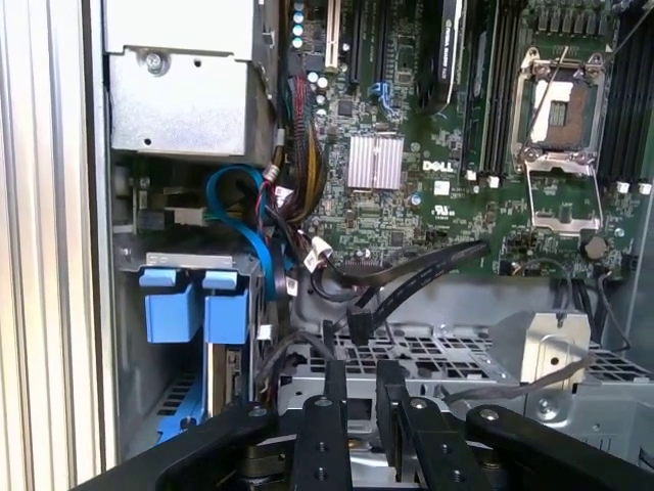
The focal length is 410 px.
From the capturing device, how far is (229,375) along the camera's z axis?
22.4 centimetres

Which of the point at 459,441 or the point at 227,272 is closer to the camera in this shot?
the point at 459,441

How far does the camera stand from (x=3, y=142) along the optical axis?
33.8cm

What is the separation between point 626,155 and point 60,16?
489 mm

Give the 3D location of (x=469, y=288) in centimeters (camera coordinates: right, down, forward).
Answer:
(13.2, 3.6, 37.5)

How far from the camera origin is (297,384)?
282 millimetres

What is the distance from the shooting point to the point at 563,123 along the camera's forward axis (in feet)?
1.117

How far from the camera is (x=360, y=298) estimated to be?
0.352m

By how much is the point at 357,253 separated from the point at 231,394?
0.544ft

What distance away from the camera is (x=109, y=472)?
83 millimetres

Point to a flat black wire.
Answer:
[429, 268]

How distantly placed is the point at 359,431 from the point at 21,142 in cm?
36.1

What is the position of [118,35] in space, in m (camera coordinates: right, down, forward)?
(-0.093, -0.095, 0.178)

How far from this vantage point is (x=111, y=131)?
0.187 metres

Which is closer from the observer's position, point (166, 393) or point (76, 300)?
point (166, 393)

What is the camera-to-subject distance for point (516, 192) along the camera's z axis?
1.147ft

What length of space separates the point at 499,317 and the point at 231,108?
312mm

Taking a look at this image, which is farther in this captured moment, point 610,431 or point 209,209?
point 610,431
